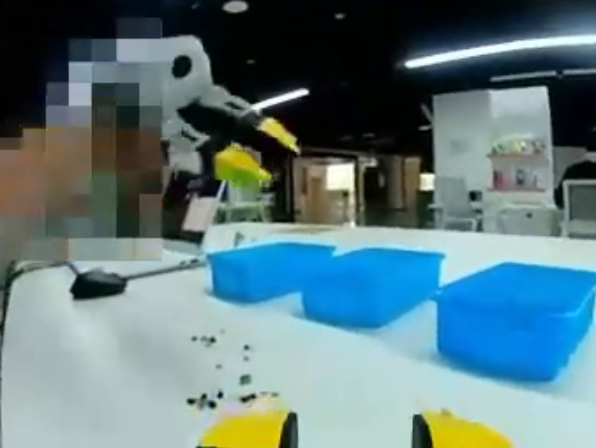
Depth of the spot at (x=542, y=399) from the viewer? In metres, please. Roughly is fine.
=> 0.19 m
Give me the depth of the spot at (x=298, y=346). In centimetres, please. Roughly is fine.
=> 33 cm
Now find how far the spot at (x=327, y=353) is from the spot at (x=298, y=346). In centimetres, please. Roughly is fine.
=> 3 cm
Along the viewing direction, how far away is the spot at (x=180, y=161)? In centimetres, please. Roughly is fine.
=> 30 cm
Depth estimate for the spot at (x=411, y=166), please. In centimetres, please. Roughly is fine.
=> 441 cm
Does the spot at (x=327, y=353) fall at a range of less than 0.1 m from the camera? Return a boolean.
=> false
